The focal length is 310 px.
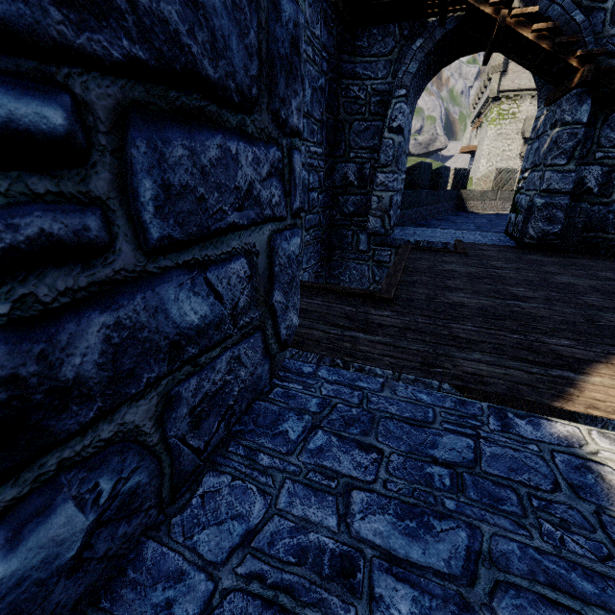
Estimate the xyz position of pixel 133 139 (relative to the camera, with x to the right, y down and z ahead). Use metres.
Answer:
(-0.47, -0.46, 0.84)

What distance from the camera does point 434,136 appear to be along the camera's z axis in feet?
248

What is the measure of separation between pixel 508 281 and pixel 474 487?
12.3 feet

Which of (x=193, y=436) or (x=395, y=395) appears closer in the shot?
(x=193, y=436)

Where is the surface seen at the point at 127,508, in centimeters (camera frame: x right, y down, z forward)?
(-60, 67, 103)

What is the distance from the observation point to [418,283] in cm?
404

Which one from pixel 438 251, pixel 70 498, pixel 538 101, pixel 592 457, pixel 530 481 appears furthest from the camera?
pixel 538 101

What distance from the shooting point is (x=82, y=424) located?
0.83 meters

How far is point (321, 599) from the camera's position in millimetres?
980

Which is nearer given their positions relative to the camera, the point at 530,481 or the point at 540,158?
the point at 530,481

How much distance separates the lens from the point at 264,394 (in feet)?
6.28

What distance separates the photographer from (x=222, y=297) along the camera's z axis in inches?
52.9

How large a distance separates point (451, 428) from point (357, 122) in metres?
7.10

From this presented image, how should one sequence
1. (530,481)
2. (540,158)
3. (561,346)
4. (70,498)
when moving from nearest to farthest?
(70,498) → (530,481) → (561,346) → (540,158)

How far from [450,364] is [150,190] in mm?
2167

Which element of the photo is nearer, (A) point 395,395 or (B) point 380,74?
(A) point 395,395

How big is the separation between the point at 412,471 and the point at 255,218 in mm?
1408

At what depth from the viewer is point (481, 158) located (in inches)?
1380

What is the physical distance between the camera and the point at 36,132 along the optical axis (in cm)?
64

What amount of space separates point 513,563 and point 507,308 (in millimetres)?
2780

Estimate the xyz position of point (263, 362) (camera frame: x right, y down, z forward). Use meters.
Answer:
(-0.26, 0.33, 1.85)

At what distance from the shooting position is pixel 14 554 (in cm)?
72

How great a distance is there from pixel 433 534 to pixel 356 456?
0.43 m
